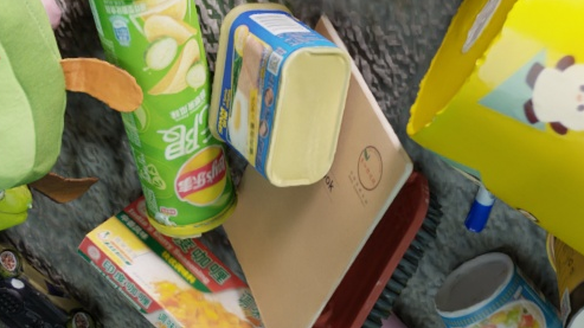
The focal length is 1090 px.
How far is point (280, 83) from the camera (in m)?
0.693
